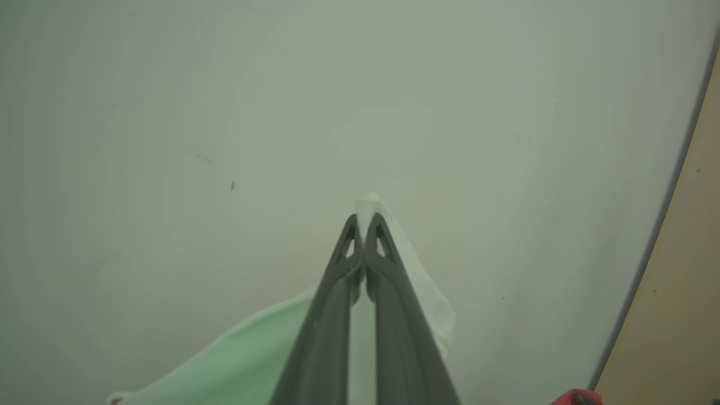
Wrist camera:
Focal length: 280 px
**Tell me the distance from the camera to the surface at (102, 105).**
Around 215 mm

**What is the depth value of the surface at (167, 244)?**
Around 254 mm

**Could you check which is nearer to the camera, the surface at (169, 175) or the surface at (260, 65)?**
The surface at (169, 175)

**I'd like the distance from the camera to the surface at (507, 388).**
Around 635 mm

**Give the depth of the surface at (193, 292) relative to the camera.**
Around 272 mm

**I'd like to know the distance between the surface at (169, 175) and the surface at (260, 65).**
Around 151 mm

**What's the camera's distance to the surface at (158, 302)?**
Around 257 mm

